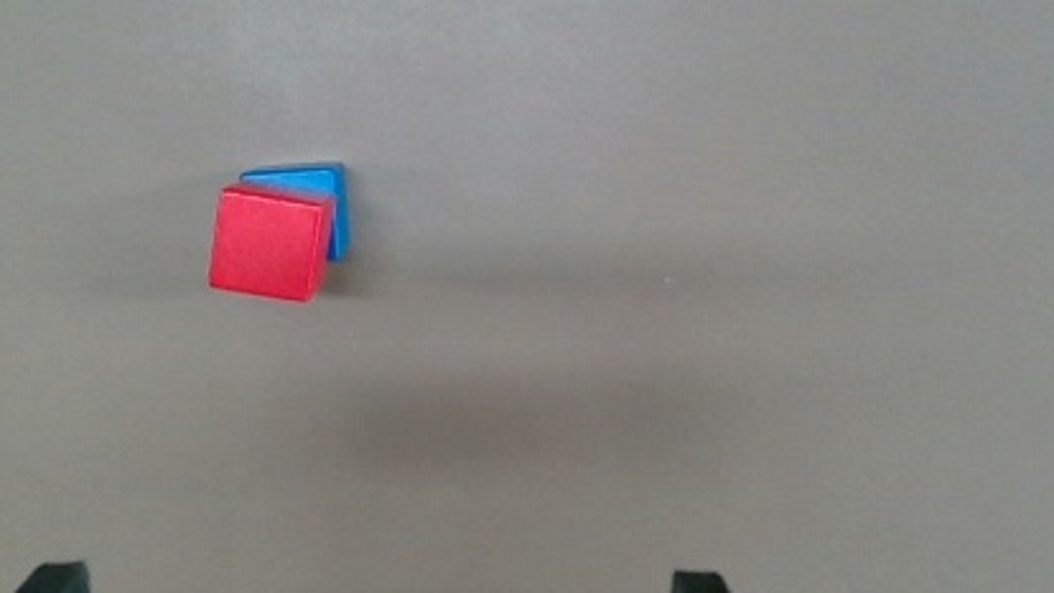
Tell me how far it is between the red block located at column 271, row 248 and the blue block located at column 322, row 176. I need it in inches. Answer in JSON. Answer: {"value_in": 2.6}
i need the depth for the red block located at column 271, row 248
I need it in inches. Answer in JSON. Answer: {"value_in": 18.2}
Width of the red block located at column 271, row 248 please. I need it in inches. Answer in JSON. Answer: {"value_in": 2.1}
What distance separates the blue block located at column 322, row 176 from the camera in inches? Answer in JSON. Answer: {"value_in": 20.3}
